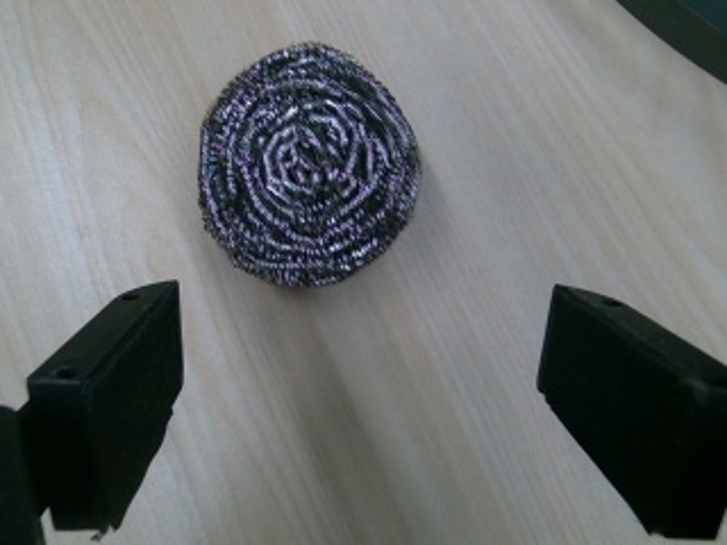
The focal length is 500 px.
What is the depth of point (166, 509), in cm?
14.8
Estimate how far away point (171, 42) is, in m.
0.162
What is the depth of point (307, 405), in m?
0.151
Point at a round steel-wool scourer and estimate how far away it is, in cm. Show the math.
Pixel: (307, 144)
Edge pixels: (237, 75), (369, 260)
Apparent span = √((369 - 237)² + (260 - 75)²) = 227 px
Actual span ≈ 5.9 cm
Distance from the camera = focal length × actual span / apparent span = 500 × 5.9 / 227 = 13.0 cm
